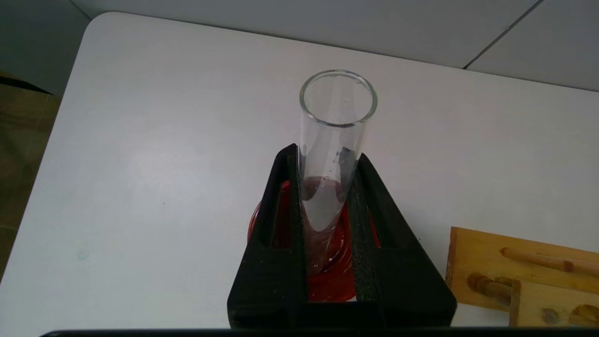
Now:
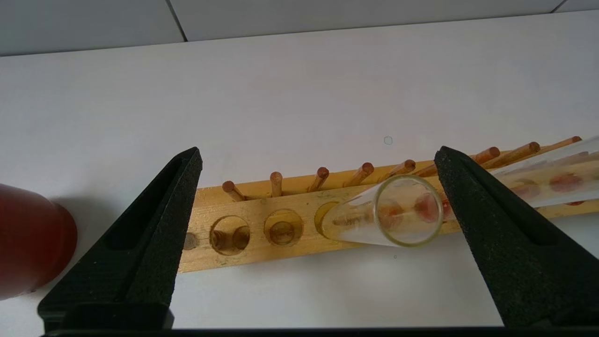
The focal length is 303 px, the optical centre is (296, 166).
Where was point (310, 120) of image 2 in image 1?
[573, 188]
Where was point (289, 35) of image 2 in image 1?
[568, 89]
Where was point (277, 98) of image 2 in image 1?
[543, 155]
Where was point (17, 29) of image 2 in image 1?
[333, 25]
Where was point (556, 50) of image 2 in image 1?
out of view
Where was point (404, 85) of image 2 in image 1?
out of view
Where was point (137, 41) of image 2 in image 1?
[421, 58]
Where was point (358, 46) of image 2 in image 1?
out of view
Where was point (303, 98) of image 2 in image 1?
[570, 162]
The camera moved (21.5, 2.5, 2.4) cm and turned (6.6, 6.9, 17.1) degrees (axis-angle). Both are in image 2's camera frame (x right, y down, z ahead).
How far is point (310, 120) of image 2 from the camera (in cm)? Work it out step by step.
Same point in image 1: (573, 188)
Lens distortion: small
Without the rotation = (573, 188) rotated by (-6.6, -6.9, -17.1) degrees = (512, 149)
Disparity in x = 512 - 310 = 202 px
Pixels from centre = 512 - 296 = 216 px
Depth = (focal length × move right - pixels from centre × move ahead) / disparity = (303 × 21.5 - 216 × 2.4) / 202 = (6514.5 - 518.4) / 202 = 5996.1 / 202 = 29.7 cm
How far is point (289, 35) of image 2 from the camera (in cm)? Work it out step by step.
Same point in image 1: (568, 89)
Lens distortion: small
Without the rotation = (568, 89) rotated by (-6.6, -6.9, -17.1) degrees = (477, 68)
Disparity in x = 477 - 289 = 188 px
Pixels from centre = 477 - 296 = 181 px
Depth = (focal length × move right - pixels from centre × move ahead) / disparity = (303 × 21.5 - 181 × 2.4) / 188 = (6514.5 - 434.4) / 188 = 6080.1 / 188 = 32.3 cm
